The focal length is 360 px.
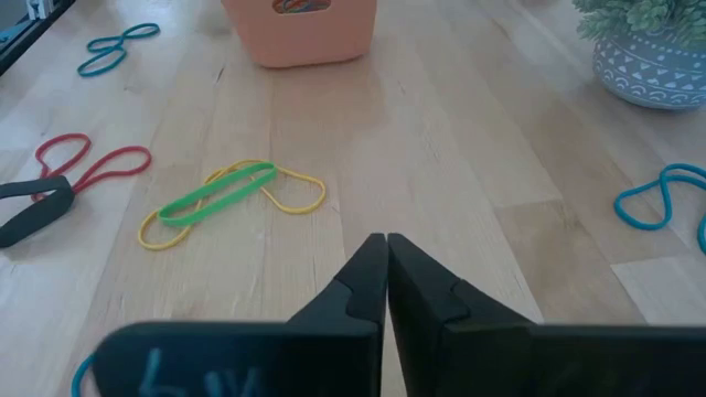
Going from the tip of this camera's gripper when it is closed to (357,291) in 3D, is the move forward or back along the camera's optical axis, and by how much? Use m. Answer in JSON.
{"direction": "back", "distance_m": 0.040}

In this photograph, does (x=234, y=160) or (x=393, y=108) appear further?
(x=393, y=108)

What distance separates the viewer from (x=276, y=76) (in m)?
0.335

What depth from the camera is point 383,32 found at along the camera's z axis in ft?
1.259

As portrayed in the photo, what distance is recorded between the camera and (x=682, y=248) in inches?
7.80

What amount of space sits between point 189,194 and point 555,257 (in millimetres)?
225

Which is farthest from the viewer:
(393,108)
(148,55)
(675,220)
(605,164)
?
(148,55)

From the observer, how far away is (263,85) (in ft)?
1.070

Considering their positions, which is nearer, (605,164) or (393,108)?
(605,164)

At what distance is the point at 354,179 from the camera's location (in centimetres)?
24.5

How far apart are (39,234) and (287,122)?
17.9 centimetres

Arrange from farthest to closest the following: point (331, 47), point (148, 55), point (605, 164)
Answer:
point (148, 55) > point (331, 47) > point (605, 164)

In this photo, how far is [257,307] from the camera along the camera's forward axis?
186mm

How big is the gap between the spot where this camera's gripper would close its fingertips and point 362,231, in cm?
10.7

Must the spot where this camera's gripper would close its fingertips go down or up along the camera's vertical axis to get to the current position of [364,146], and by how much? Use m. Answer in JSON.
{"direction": "up", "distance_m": 0.057}

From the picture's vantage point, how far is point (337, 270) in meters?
0.199

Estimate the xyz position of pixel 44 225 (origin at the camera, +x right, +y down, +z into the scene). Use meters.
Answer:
(-0.198, 0.017, 0.228)

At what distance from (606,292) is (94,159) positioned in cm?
34.7

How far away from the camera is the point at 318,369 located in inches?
1.37

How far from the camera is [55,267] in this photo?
0.681 ft

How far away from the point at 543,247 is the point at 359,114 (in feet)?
0.549

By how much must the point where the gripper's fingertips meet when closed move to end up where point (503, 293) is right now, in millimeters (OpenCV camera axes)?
(68, 31, 77)

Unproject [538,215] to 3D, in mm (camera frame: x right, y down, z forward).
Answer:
(113, 10, 217)

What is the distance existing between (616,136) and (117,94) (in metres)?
0.419

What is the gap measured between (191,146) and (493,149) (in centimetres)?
22.6

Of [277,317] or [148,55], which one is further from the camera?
[148,55]

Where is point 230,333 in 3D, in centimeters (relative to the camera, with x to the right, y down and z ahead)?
(-1.2, 1.3, 3.4)
